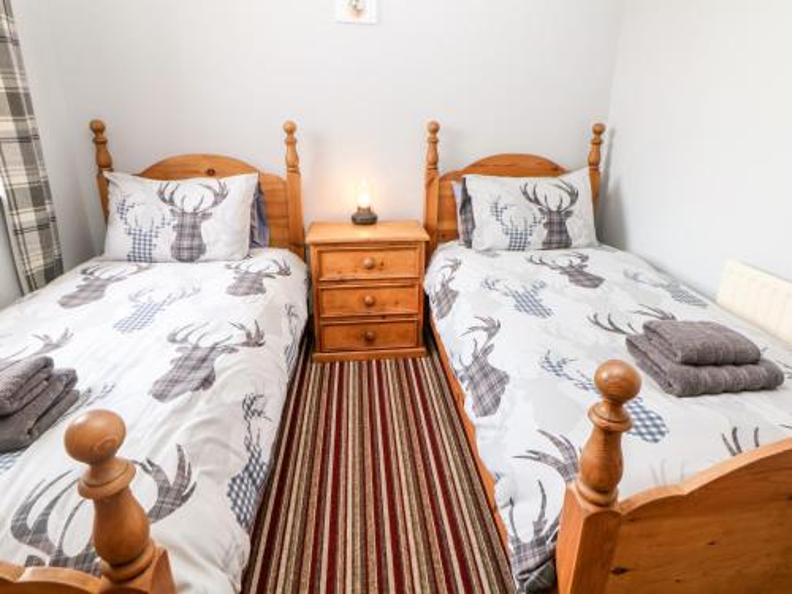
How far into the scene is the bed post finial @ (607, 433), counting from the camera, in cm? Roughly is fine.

88

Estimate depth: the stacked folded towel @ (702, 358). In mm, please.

1344

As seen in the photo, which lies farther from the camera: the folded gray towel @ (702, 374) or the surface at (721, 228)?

surface at (721, 228)

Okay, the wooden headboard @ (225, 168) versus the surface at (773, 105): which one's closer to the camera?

surface at (773, 105)

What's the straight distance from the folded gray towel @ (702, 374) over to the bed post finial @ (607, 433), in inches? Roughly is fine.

23

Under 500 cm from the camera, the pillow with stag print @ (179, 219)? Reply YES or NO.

YES

